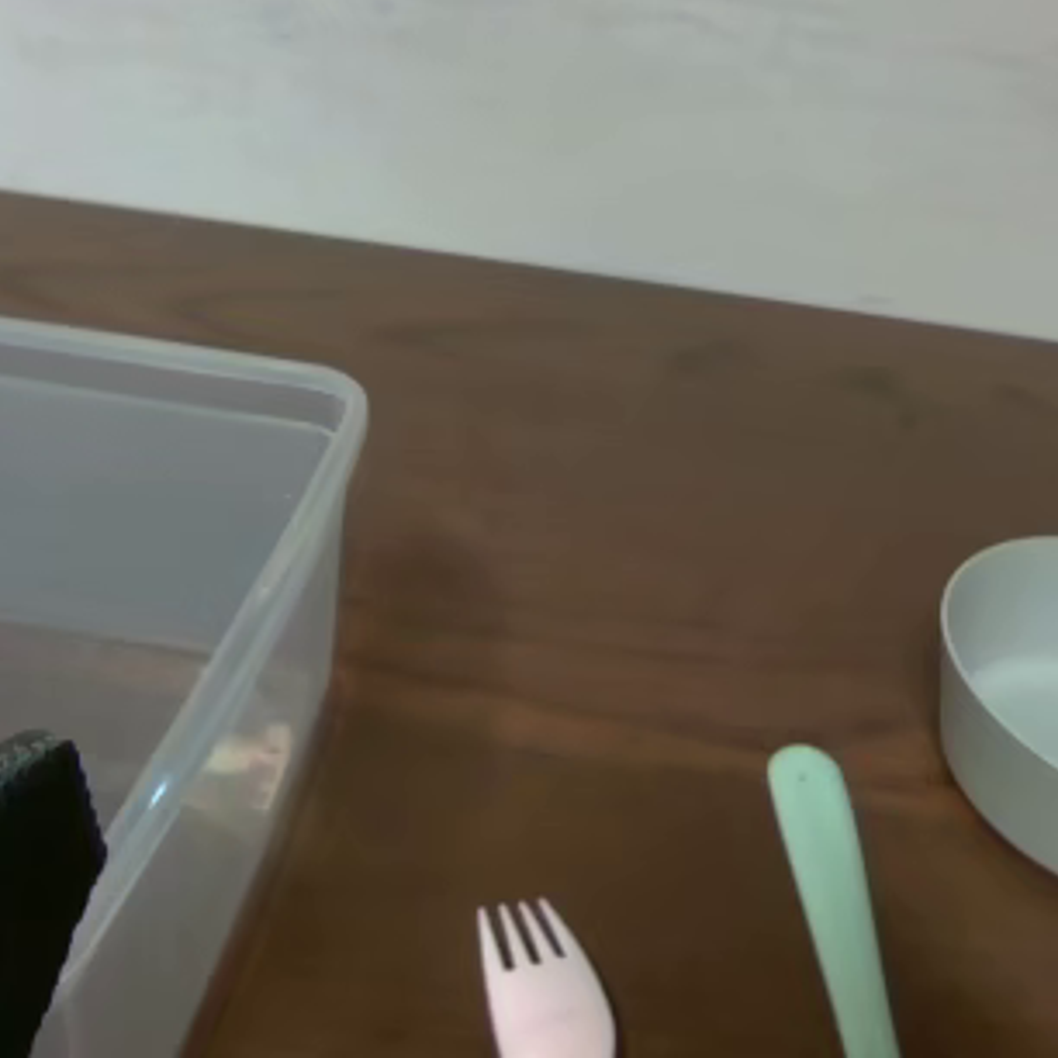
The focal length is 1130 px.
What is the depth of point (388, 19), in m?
0.553
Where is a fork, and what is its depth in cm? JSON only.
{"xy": [541, 994], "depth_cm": 24.8}
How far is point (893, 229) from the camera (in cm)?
58.8
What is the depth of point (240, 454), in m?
0.302
